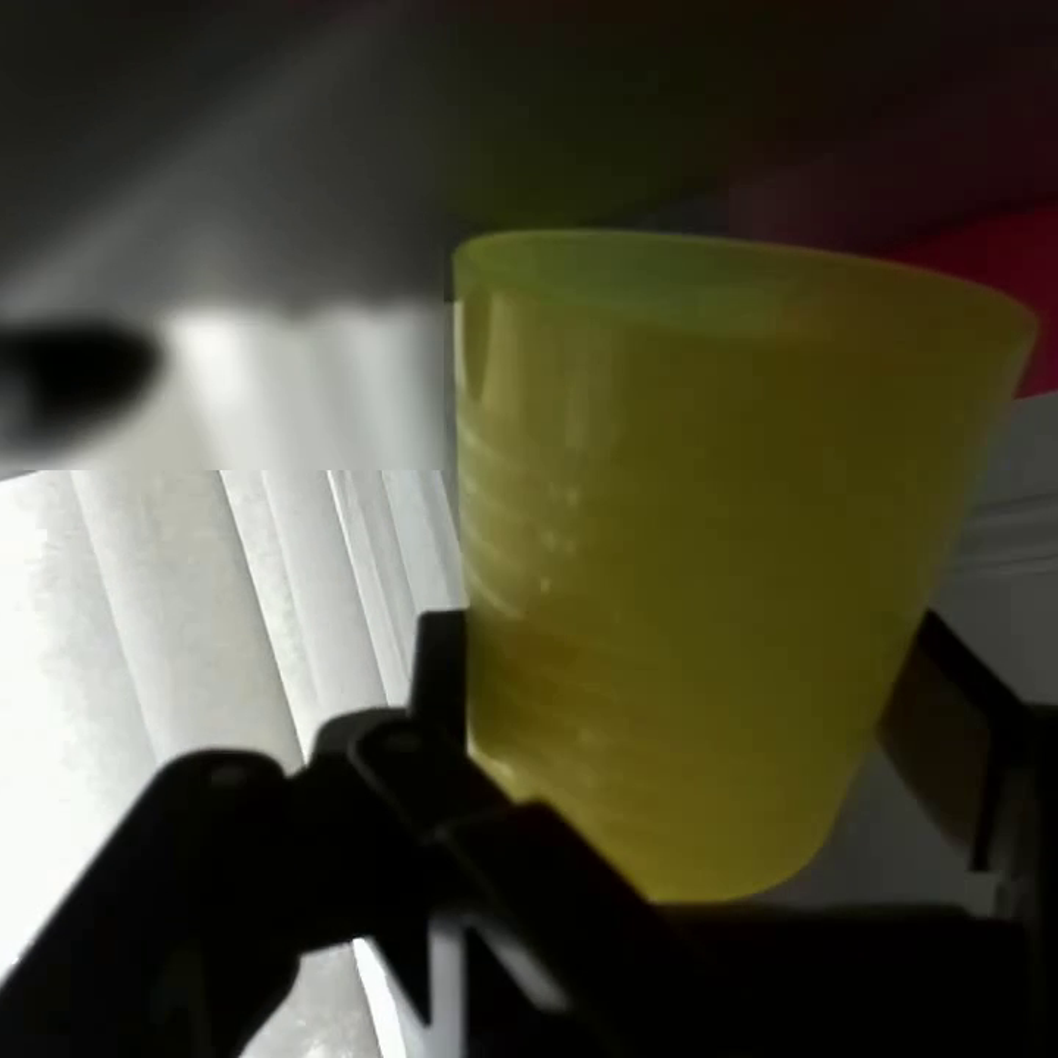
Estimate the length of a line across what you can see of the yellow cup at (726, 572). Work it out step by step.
Actual size ~ 5.8 cm
Opposite edges: (463, 553), (932, 588)
Apparent size = sqrt((932 - 463)**2 + (588 - 553)**2) = 470 px
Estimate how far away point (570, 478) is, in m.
0.120
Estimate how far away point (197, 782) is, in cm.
11.1
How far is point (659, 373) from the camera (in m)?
0.109
